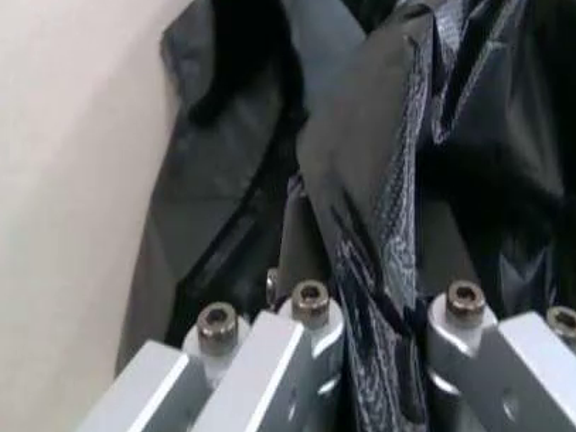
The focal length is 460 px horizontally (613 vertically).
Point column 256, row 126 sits 318 millimetres from the camera.
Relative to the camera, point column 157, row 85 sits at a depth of 370 millimetres.
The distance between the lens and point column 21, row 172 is 343 millimetres.
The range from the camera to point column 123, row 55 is 353 millimetres.
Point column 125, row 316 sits 404 millimetres from the camera.
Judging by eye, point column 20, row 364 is 378 millimetres from the camera.
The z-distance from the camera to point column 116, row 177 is 372 millimetres.
